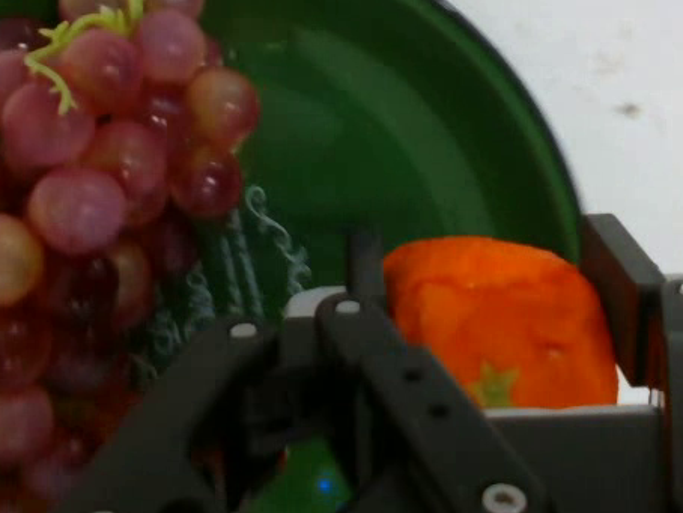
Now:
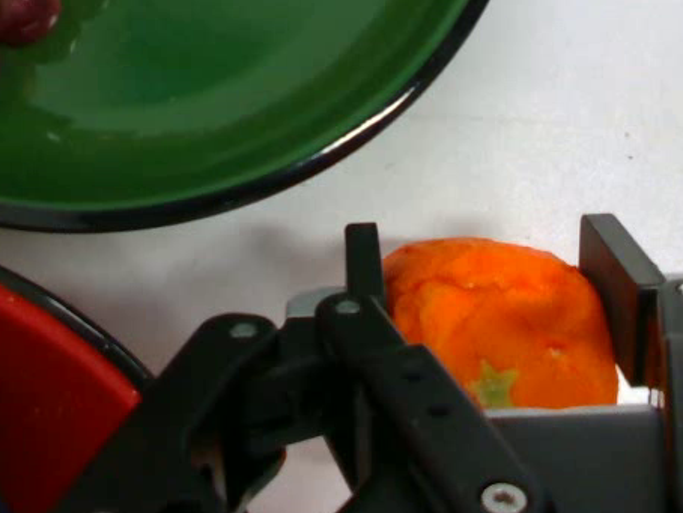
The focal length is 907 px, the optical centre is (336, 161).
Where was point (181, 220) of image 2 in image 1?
out of view
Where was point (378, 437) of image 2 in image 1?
on the gripper
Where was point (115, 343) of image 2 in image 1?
out of view
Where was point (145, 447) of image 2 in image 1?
on the gripper
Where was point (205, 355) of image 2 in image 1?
on the gripper
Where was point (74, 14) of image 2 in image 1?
hidden
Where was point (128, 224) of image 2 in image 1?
out of view
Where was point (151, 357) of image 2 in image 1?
out of view
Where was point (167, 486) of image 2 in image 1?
on the gripper
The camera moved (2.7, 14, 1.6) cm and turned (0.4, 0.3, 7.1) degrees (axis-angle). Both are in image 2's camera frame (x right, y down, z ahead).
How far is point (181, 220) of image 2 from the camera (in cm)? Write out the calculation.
Match in image 1: out of view, so can't triangulate
Depth by eye ≈ 21.2 cm
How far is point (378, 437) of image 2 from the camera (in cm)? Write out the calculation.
Match in image 1: it moves with the camera, so can't triangulate
Depth by eye ≈ 11.5 cm
